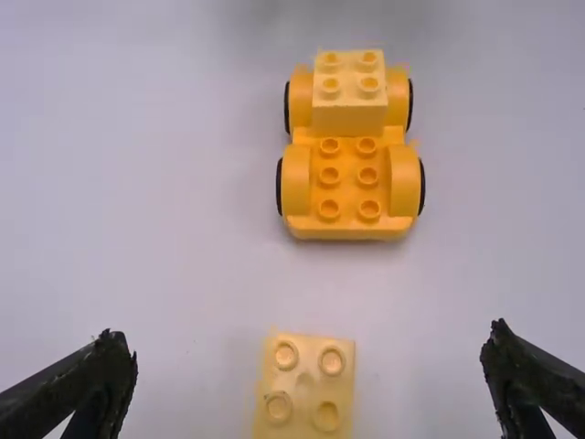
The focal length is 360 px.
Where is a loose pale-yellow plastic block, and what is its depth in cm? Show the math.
Position in the image: (307, 390)
Opposite edges: (259, 385), (353, 389)
Span in the image = sqrt((353 - 259)^2 + (389 - 385)^2) = 94 px
Physical span: about 3.1 cm
Distance from the camera = focal length * physical span / span in the image = 360 * 3.1 / 94 = 11.9 cm
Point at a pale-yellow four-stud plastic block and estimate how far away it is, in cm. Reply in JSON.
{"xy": [348, 117], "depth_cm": 15.2}
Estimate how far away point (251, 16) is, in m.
0.243
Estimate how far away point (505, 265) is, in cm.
15.1
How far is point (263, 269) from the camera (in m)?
0.158
